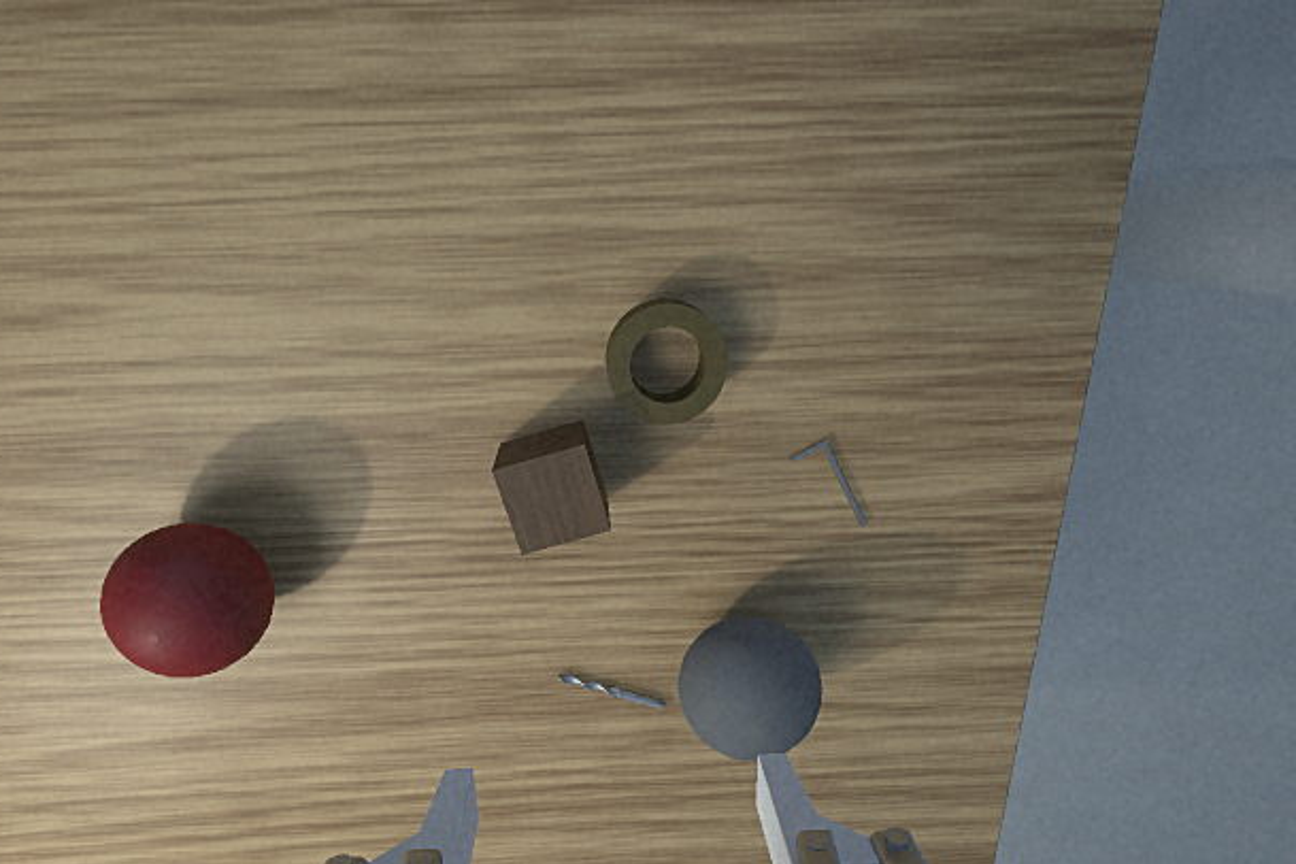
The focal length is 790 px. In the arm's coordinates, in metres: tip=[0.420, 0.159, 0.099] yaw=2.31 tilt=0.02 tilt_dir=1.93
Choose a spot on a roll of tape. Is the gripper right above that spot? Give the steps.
Roll of tape: at (692, 390)
Spot straight below the gripper: (597, 514)
Offset right in the picture ≈ 0.043 m
Offset up in the picture ≈ 0.046 m
Picture right, in the arm's axes = (cos(yaw), sin(yaw)) = (cos(2.31), sin(2.31)) = (-0.674, 0.739)
Picture up, in the arm's axes = (-sin(yaw), cos(yaw)) = (-0.739, -0.674)
Move = offset right × picture right + offset up × picture up = 0.043 × (-0.674, 0.739) + 0.046 × (-0.739, -0.674) = (-0.063, 0.001) m
Target = tip + move = (0.420, 0.159) + (-0.063, 0.001) = (0.357, 0.160) m
Length of the move = √((-0.063)² + 0.001²) = 0.063 m
Lined up (within 0.02 m)? 0.063 ≥ 0.02, so no
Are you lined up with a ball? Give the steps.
Ball: at (750, 688)
Spot straight below the gripper: (597, 514)
Offset right in the picture ≈ 0.062 m
Offset up in the picture ≈ -0.075 m
Picture right, in the arm's axes = (cos(yaw), sin(yaw)) = (cos(2.31), sin(2.31)) = (-0.674, 0.739)
Picture up, in the arm's axes = (-sin(yaw), cos(yaw)) = (-0.739, -0.674)
Move = offset right × picture right + offset up × picture up = 0.062 × (-0.674, 0.739) + (-0.075) × (-0.739, -0.674) = (0.014, 0.096) m
Target = tip + move = (0.420, 0.159) + (0.014, 0.096) = (0.434, 0.255) m
Length of the move = √(0.014² + 0.096²) = 0.097 m
Lined up (within 0.02 m)? 0.097 ≥ 0.02, so no
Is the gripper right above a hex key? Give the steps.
Hex key: at (837, 473)
Spot straight below the gripper: (597, 514)
Offset right in the picture ≈ 0.113 m
Offset up in the picture ≈ 0.000 m
Picture right, in the arm's axes = (cos(yaw), sin(yaw)) = (cos(2.31), sin(2.31)) = (-0.674, 0.739)
Picture up, in the arm's axes = (-sin(yaw), cos(yaw)) = (-0.739, -0.674)
Move = offset right × picture right + offset up × picture up = 0.113 × (-0.674, 0.739) + 0.000 × (-0.739, -0.674) = (-0.076, 0.084) m
Target = tip + move = (0.420, 0.159) + (-0.076, 0.084) = (0.344, 0.243) m
Length of the move = √((-0.076)² + 0.084²) = 0.113 m
Lined up (within 0.02 m)? 0.113 ≥ 0.02, so no
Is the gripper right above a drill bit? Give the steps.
Drill bit: at (616, 692)
Spot straight below the gripper: (597, 514)
Offset right in the picture ≈ 0.004 m
Offset up in the picture ≈ -0.112 m
Picture right, in the arm's axes = (cos(yaw), sin(yaw)) = (cos(2.31), sin(2.31)) = (-0.674, 0.739)
Picture up, in the arm's axes = (-sin(yaw), cos(yaw)) = (-0.739, -0.674)
Move = offset right × picture right + offset up × picture up = 0.004 × (-0.674, 0.739) + (-0.112) × (-0.739, -0.674) = (0.080, 0.078) m
Target = tip + move = (0.420, 0.159) + (0.080, 0.078) = (0.500, 0.237) m
Length of the move = √(0.080² + 0.078²) = 0.112 m
Lined up (within 0.02 m)? 0.112 ≥ 0.02, so no
